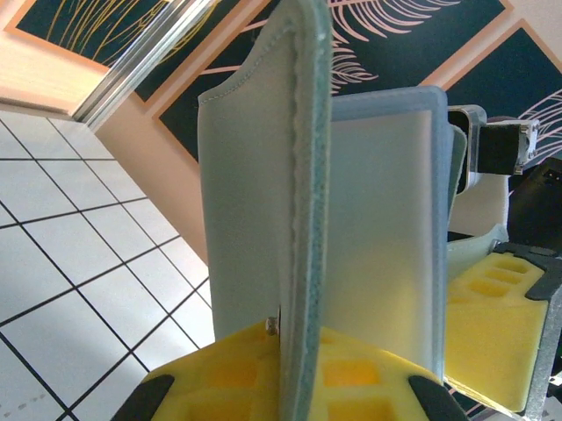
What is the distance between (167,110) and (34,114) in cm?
23.5

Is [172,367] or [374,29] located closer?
[172,367]

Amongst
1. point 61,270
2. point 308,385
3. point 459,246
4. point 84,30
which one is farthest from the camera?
point 84,30

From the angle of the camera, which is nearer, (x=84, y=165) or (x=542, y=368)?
(x=542, y=368)

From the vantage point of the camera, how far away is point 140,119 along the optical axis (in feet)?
2.40

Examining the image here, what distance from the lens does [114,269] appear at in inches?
18.91

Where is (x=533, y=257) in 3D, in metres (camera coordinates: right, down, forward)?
(0.100, 0.018, 0.135)

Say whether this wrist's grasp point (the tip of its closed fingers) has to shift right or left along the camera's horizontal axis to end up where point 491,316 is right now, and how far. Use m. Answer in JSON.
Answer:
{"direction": "right", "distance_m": 0.062}

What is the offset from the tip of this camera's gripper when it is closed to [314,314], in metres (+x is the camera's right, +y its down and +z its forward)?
(0.004, -0.017, -0.036)

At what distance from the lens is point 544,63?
2.009ft

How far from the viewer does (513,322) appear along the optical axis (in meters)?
0.10

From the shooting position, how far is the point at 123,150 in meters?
0.74

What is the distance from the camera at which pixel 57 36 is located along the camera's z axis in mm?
537

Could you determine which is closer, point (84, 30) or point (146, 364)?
point (146, 364)

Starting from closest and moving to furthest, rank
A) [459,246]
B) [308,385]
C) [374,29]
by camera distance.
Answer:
[308,385] < [459,246] < [374,29]

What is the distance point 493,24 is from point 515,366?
713mm

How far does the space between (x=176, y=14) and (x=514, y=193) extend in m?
0.67

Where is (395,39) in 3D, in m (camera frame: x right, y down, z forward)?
(0.216, -0.321, 0.641)

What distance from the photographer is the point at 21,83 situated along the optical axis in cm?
55.9

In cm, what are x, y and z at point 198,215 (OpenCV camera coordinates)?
(-17.3, 0.6, 74.0)

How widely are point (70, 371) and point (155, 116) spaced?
0.54 m

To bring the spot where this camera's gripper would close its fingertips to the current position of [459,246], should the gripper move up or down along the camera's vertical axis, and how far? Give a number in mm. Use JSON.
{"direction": "up", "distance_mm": 18}

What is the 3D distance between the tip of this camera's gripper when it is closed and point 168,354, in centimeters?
41.6

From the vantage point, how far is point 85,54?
1.996 ft

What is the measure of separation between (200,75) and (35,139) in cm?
32.3

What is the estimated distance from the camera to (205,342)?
527 millimetres

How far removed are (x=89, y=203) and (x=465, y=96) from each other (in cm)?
67.9
